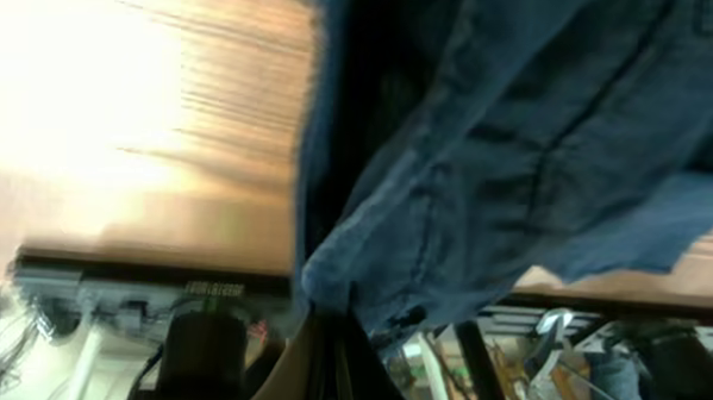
You're trying to reach the navy cloth at [506, 152]. Move left or right? Answer in a sentence.

Compared with the jaws, the navy cloth at [506, 152] is off to the right.

How much does the wrist need to advance for the fingertips to be even with the navy cloth at [506, 152]? Answer in a sentence.

Depth-wise, along the approach, the navy cloth at [506, 152] lies in front of the fingers by 18.0 cm.

